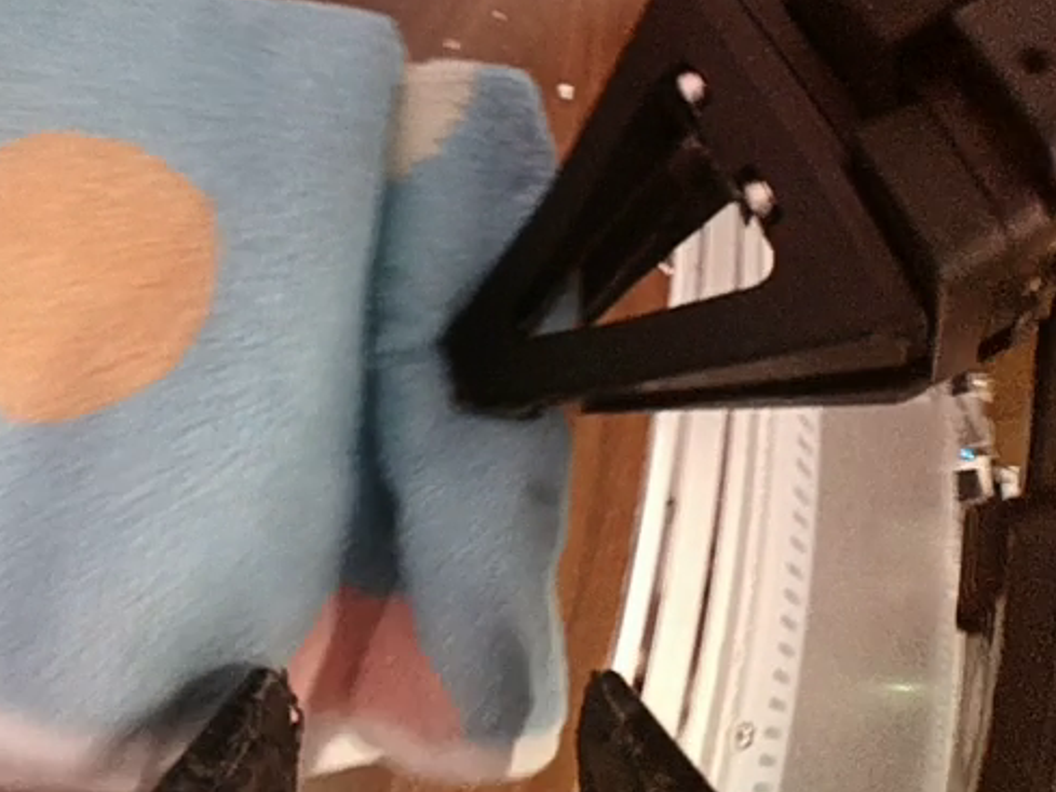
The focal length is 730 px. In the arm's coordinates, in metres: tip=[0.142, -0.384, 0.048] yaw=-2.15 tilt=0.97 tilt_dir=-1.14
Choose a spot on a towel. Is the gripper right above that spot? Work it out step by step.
Towel: pixel (102, 244)
Where the gripper would land: (313, 681)
Offset right in the picture ≈ -0.049 m
Offset up in the picture ≈ 0.066 m
Picture right, in the arm's axes = (cos(yaw), sin(yaw)) = (cos(-2.15), sin(-2.15)) = (-0.547, -0.837)
Picture up, in the arm's axes = (-sin(yaw), cos(yaw)) = (0.837, -0.547)
Move = offset right × picture right + offset up × picture up = -0.049 × (-0.547, -0.837) + 0.066 × (0.837, -0.547) = (0.082, 0.005) m
Goal = tip + move = (0.142, -0.384) + (0.082, 0.005) = (0.224, -0.379) m
Length of the move = √(0.082² + 0.005²) = 0.082 m
Lined up (within 0.02 m)? 0.082 ≥ 0.02, so no
